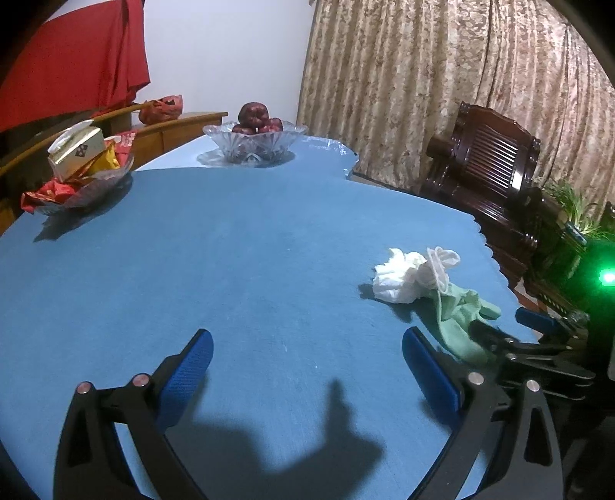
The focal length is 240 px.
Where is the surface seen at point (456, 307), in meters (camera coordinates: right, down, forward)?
(0.151, 0.046, 0.203)

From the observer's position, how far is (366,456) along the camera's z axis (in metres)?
0.12

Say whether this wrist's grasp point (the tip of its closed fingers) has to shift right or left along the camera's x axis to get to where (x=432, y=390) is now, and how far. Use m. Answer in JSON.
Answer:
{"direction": "right", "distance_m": 0.050}

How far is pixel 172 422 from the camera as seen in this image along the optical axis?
0.06 meters

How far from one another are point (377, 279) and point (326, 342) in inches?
2.98

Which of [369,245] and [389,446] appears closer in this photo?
[389,446]

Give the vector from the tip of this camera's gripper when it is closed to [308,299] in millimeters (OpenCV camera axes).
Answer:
(1, 2, 94)

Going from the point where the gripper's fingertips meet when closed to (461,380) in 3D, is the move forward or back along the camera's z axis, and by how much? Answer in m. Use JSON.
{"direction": "back", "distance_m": 0.066}

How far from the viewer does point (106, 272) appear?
0.688 feet

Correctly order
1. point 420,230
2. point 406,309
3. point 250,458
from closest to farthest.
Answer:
1. point 250,458
2. point 406,309
3. point 420,230

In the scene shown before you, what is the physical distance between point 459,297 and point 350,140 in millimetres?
2179

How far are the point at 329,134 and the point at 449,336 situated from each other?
2.31 metres

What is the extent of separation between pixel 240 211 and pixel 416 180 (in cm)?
196.9

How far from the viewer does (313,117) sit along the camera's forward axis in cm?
207.8

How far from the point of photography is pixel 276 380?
0.16 meters

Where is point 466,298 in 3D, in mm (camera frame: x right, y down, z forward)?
(164, 38, 202)

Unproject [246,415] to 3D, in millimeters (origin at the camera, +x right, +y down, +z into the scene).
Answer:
(-43, 106, 133)

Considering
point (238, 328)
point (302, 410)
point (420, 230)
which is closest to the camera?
point (302, 410)

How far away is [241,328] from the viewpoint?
0.19m

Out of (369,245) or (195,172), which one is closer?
(369,245)

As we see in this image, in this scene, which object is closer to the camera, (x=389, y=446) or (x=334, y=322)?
(x=389, y=446)

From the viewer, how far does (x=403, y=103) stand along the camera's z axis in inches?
61.54

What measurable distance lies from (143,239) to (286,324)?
23.3 cm

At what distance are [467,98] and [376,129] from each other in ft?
2.98

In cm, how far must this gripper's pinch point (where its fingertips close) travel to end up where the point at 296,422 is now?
7.6

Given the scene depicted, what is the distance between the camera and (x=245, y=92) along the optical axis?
1.52 m

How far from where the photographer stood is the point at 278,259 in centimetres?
26.3
